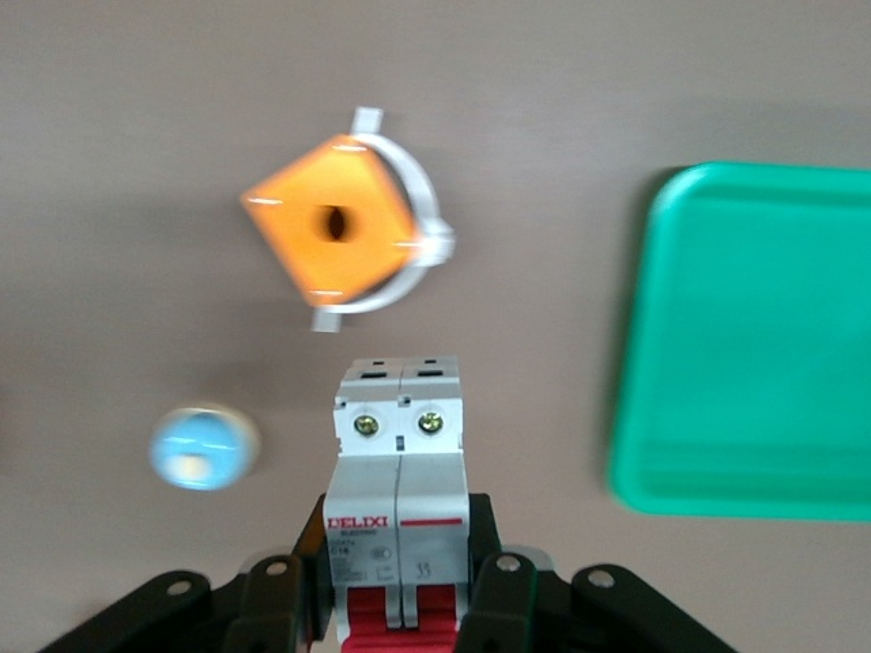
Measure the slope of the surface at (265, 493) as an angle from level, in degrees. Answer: 0
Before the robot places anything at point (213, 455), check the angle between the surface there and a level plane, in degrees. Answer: 29
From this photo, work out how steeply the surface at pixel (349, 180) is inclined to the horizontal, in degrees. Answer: 1
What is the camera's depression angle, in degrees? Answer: 75
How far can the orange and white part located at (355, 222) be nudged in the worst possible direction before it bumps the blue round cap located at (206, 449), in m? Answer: 0.087
